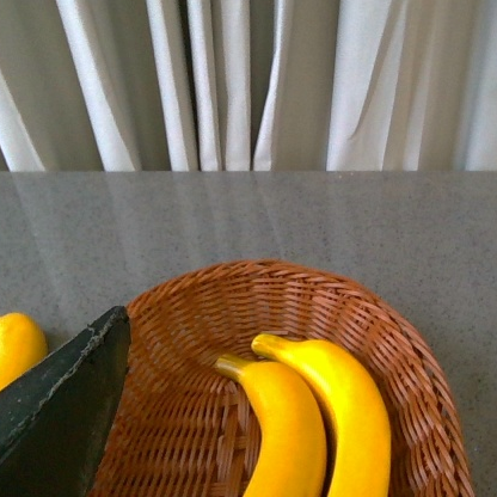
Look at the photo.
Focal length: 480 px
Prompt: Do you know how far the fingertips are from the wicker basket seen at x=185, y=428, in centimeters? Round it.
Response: Roughly 27 centimeters

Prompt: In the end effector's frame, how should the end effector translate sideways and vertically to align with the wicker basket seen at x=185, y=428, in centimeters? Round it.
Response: 8 centimeters left / 22 centimeters down

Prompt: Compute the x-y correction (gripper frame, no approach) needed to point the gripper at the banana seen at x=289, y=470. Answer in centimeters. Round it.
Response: 1 centimeter left / 17 centimeters down

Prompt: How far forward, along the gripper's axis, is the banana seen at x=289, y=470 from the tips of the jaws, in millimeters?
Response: Roughly 75 millimeters

